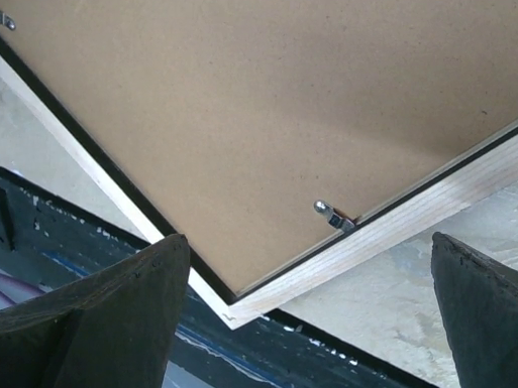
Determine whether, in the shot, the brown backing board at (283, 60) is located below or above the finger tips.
Above
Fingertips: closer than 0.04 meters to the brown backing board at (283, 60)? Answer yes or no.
No
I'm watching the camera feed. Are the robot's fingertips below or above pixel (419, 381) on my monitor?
Above
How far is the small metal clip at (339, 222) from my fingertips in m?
Approximately 0.067 meters
